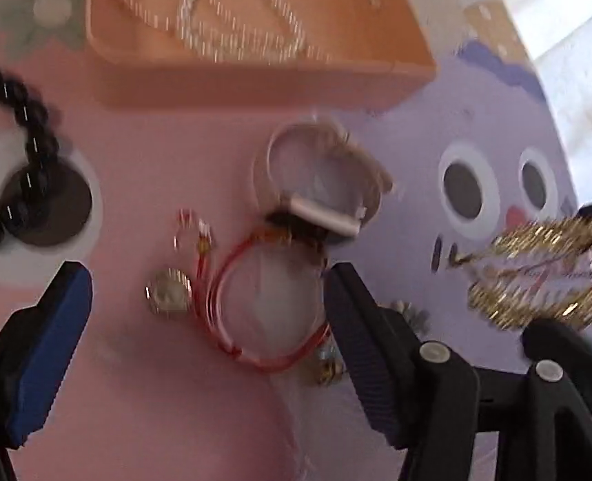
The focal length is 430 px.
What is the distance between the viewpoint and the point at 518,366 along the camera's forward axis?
0.278 metres

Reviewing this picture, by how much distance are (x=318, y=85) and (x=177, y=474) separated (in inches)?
7.65

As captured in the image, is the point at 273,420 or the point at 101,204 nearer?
the point at 101,204

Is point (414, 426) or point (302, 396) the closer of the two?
point (414, 426)

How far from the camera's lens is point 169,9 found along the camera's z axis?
0.196 m

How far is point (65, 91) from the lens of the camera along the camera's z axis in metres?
0.167

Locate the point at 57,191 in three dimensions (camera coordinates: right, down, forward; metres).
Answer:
(-0.102, -0.018, 0.161)

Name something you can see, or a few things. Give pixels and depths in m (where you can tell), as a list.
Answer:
- pearl necklace (221,15)
- peach tray (262,84): 0.183 m
- gold hair clip (542,280)

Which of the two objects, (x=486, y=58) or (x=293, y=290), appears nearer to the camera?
(x=293, y=290)

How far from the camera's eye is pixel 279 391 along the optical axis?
194 mm

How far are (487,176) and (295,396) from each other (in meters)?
0.206

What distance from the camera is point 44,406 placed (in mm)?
71

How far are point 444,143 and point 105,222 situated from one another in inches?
8.61

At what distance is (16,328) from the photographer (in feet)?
0.244

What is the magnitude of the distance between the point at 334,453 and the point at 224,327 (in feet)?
0.303

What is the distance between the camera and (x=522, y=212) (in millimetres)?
306

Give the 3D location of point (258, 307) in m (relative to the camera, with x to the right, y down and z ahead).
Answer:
(-0.016, 0.031, 0.195)

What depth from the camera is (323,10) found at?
0.243 m
